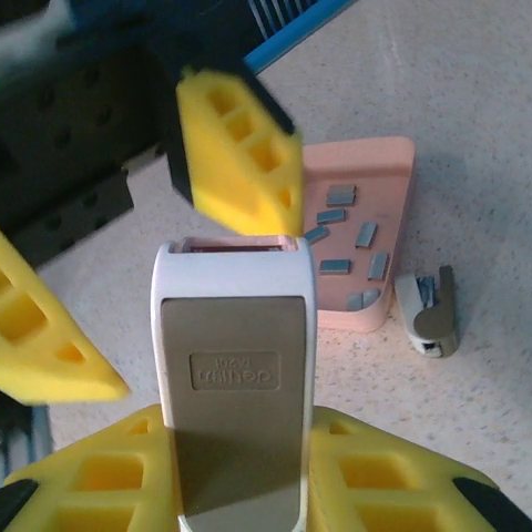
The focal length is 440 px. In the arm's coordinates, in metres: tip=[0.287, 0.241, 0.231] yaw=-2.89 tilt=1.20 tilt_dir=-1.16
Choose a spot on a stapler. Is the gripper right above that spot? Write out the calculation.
Stapler: at (235, 366)
Where the gripper would land: (243, 431)
Gap right in the image: about 0.009 m
Gap up in the image: about 0.002 m
Image right, in the arm's axes = (cos(yaw), sin(yaw)) = (cos(-2.89), sin(-2.89)) = (-0.969, -0.249)
Image up, in the arm's axes = (-sin(yaw), cos(yaw)) = (0.249, -0.969)
Move = gap right * image right + gap up * image up = 0.009 * (-0.969, -0.249) + 0.002 * (0.249, -0.969) = (-0.008, -0.004) m
Goal = tip + move = (0.287, 0.241) + (-0.008, -0.004) = (0.279, 0.237) m
Distance to move = sqrt((-0.008)^2 + (-0.004)^2) = 0.009 m
Lined up (within 0.02 m)? 0.009 < 0.02, so yes
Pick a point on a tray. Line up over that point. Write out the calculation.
Tray: at (385, 166)
Where the gripper would land: (243, 431)
Gap right in the image: about 0.069 m
Gap up in the image: about 0.306 m
Image right, in the arm's axes = (cos(yaw), sin(yaw)) = (cos(-2.89), sin(-2.89)) = (-0.969, -0.249)
Image up, in the arm's axes = (-sin(yaw), cos(yaw)) = (0.249, -0.969)
Move = gap right * image right + gap up * image up = 0.069 * (-0.969, -0.249) + 0.306 * (0.249, -0.969) = (0.009, -0.314) m
Goal = tip + move = (0.287, 0.241) + (0.009, -0.314) = (0.296, -0.073) m
Distance to move = sqrt(0.009^2 + (-0.314)^2) = 0.314 m
Lined up before the move (within 0.02 m)? 0.314 >= 0.02, so no
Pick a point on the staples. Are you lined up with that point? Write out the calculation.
Staples: at (334, 216)
Where the gripper would land: (243, 431)
Gap right in the image: about 0.012 m
Gap up in the image: about 0.272 m
Image right, in the arm's axes = (cos(yaw), sin(yaw)) = (cos(-2.89), sin(-2.89)) = (-0.969, -0.249)
Image up, in the arm's axes = (-sin(yaw), cos(yaw)) = (0.249, -0.969)
Move = gap right * image right + gap up * image up = 0.012 * (-0.969, -0.249) + 0.272 * (0.249, -0.969) = (0.056, -0.267) m
Goal = tip + move = (0.287, 0.241) + (0.056, -0.267) = (0.343, -0.026) m
Distance to move = sqrt(0.056^2 + (-0.267)^2) = 0.273 m
Lined up (within 0.02 m)? 0.273 >= 0.02, so no
